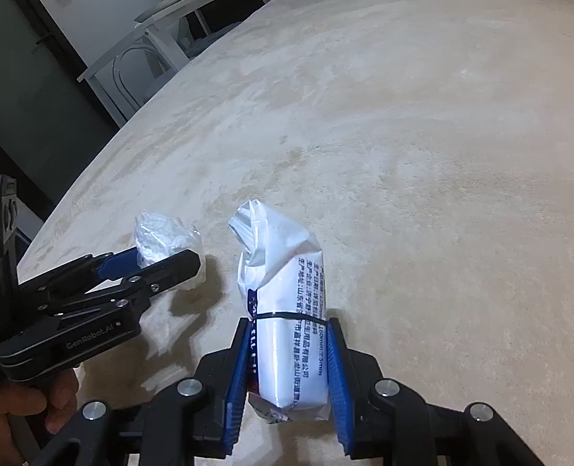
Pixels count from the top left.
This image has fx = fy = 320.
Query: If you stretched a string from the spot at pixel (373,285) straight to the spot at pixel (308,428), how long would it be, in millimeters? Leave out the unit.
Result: 89
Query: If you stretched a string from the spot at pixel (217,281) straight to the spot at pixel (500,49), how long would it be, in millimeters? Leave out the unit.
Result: 431
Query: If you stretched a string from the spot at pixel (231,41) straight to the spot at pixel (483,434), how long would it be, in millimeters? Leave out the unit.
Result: 1081
